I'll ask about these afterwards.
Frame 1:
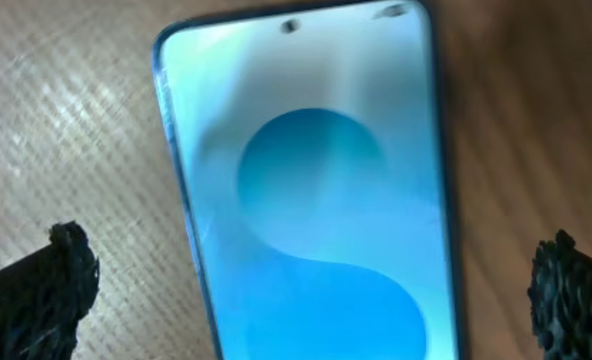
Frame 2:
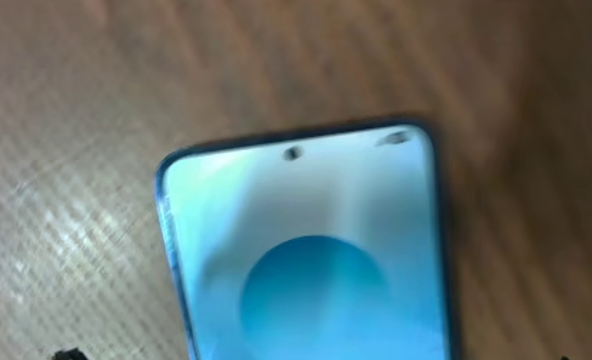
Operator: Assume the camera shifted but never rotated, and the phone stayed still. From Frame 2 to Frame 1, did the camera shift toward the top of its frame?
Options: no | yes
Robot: no
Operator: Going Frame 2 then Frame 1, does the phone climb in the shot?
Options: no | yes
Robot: yes
